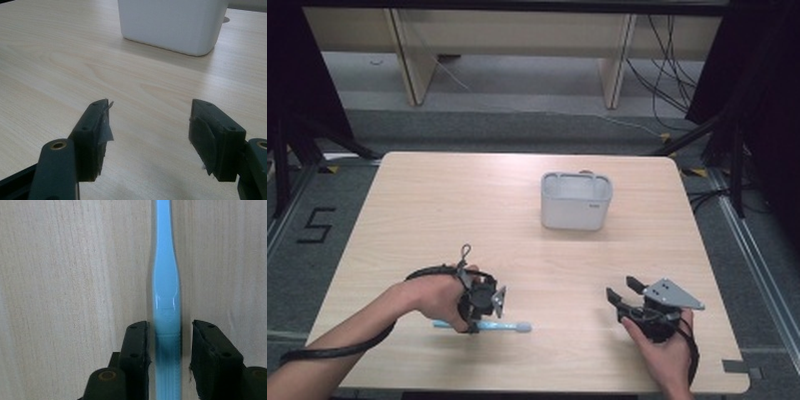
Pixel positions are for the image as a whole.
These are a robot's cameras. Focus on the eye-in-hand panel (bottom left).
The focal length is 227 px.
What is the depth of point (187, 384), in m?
0.104
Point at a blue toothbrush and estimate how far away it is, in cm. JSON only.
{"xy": [166, 302], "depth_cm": 10.1}
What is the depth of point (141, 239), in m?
0.103
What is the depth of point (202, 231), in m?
0.103
